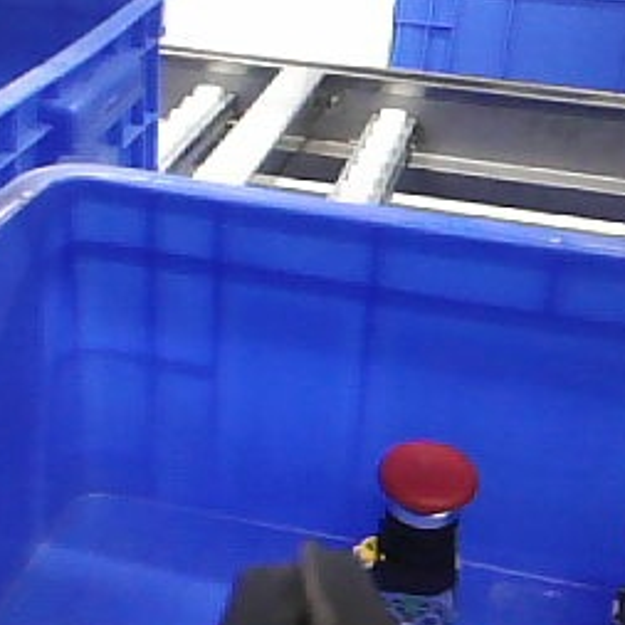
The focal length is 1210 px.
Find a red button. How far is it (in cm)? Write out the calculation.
Position in the image: (426, 475)
Edges: (379, 476), (478, 476)
Size in pixels = 478 - 379 = 99 px
Real size ≈ 3.7 cm
Distance = focal length · real size / size in pixels = 1210 · 3.7 / 99 = 45.2 cm
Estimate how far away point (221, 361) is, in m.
0.498
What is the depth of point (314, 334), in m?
0.482
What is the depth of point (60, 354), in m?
0.501
